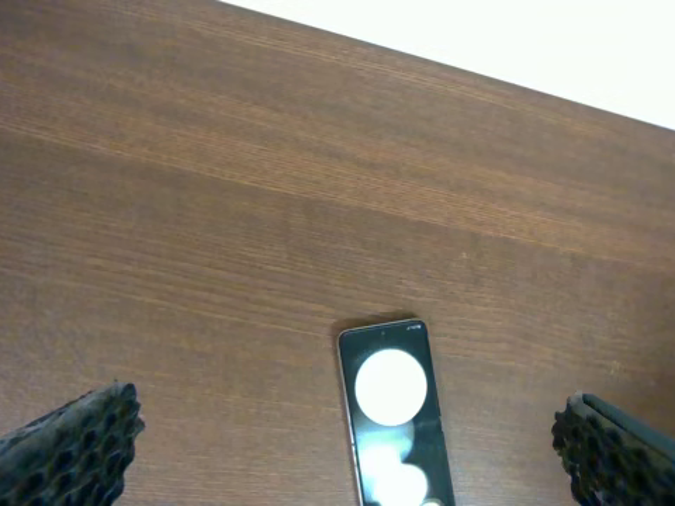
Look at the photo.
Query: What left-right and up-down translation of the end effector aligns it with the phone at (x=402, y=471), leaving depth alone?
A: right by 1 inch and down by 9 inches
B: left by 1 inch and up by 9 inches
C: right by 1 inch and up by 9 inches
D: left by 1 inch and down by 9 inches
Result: A
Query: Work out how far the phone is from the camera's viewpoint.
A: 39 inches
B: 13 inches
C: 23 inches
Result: B
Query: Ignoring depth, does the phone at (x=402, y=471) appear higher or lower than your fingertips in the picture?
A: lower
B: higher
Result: A
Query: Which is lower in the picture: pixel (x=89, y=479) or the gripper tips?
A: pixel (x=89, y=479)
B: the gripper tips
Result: A
